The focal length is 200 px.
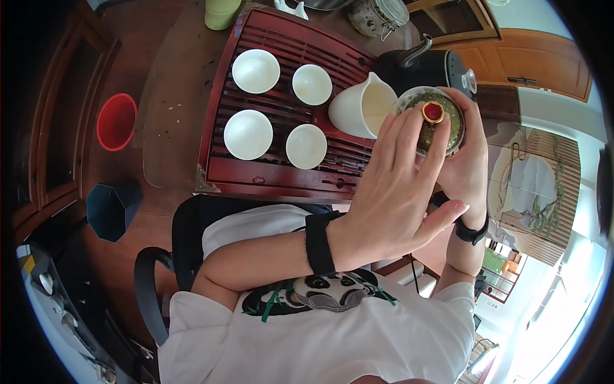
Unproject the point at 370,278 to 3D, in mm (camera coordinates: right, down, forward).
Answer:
(103, 150, 315)

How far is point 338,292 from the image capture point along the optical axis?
0.751 ft

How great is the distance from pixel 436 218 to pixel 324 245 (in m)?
0.112

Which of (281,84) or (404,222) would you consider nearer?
(404,222)

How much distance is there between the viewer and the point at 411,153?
0.159 metres

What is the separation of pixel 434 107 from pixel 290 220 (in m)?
0.319

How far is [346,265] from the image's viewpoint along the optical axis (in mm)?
186

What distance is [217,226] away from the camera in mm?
352

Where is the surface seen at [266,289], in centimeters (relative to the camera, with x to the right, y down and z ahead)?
(-6.3, 13.2, 24.4)

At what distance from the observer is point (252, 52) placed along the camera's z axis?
6.52 inches

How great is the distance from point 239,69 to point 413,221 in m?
0.248

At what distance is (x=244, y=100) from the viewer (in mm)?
219

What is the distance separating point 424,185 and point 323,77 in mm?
172

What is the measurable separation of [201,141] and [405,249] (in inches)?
9.91

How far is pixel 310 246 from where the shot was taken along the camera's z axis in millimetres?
195

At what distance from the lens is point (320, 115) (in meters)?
0.266

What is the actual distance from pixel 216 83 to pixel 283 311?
28.0cm

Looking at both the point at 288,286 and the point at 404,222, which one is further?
the point at 288,286

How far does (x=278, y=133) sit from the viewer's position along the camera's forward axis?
251 mm

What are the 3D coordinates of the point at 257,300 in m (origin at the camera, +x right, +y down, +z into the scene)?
(-0.070, 0.136, 0.215)
